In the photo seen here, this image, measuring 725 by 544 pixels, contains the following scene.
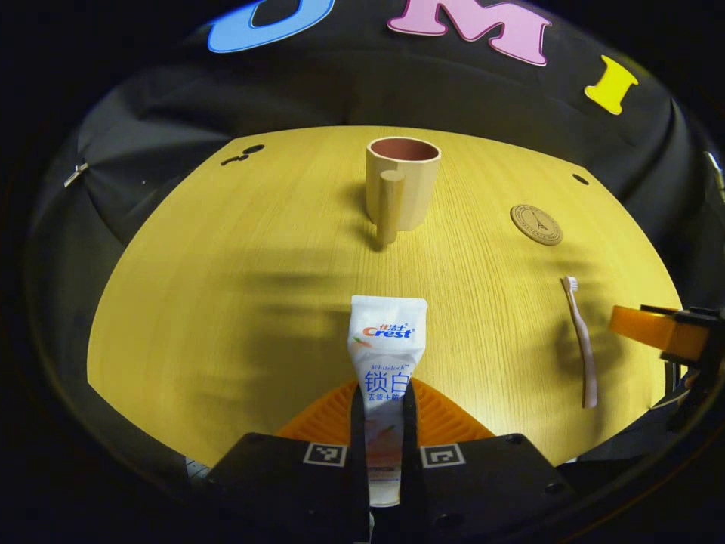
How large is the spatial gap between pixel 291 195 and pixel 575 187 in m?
0.625

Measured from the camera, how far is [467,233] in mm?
278

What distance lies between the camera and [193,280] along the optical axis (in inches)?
9.69

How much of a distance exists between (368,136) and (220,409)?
23.48 inches

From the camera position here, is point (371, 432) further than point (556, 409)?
No

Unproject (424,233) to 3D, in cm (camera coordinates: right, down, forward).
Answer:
(7.3, -5.3, 27.9)

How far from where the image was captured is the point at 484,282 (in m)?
0.234

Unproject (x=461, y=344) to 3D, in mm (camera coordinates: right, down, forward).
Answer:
(88, 75, 196)

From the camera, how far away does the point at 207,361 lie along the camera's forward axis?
0.188m

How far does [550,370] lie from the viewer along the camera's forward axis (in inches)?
6.61

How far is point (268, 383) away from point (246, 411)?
0.131ft

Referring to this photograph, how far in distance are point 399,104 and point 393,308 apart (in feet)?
1.840

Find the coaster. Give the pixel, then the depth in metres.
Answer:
(537, 224), 0.288 metres

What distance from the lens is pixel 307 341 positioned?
204mm

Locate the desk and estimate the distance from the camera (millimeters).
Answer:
(222, 287), 240 millimeters

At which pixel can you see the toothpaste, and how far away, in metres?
(385, 363), 0.124 metres

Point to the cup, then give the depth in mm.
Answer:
[402, 184], 189 mm

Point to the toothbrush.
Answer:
(590, 375)

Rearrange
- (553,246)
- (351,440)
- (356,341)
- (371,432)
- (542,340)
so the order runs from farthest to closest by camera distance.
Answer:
(553,246)
(542,340)
(356,341)
(371,432)
(351,440)

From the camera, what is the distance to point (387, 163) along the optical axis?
0.205 metres

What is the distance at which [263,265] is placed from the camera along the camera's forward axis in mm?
256

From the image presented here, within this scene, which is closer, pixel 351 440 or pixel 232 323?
pixel 351 440
